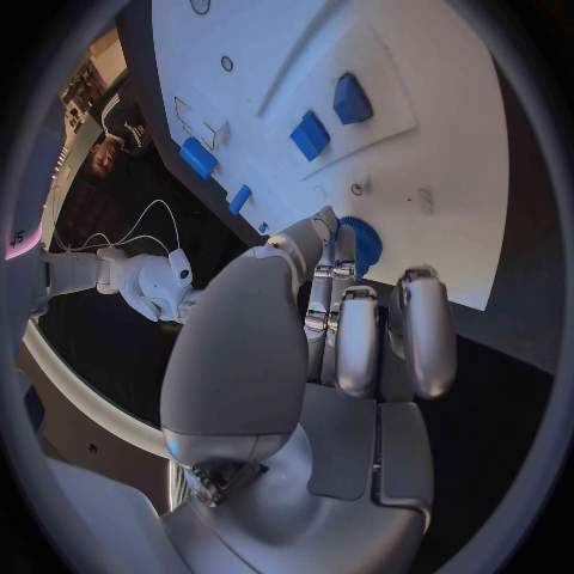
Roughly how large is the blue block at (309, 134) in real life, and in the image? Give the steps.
Actual span ≈ 2.0 cm
Edge pixels: (300, 122), (322, 151)
Span in pixels = √((322 - 300)² + (151 - 122)²) = 36 px
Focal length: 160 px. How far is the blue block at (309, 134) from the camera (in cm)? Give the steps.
Depth = focal length · actual span / span in pixels = 160 · 2.0 / 36 = 8.9 cm
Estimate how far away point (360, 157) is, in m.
0.094
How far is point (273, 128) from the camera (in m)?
0.109
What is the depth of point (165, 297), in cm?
25.3
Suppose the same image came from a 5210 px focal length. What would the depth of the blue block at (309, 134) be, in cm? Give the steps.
Depth = focal length · actual span / span in pixels = 5210 · 2.0 / 36 = 289.4 cm
